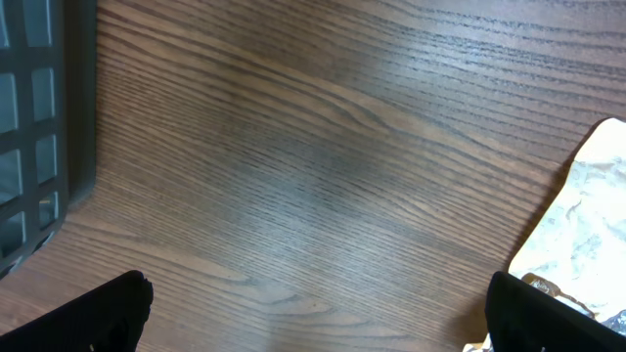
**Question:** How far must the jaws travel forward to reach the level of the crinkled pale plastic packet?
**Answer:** 81 mm

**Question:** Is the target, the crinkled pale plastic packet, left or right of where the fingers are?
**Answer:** right

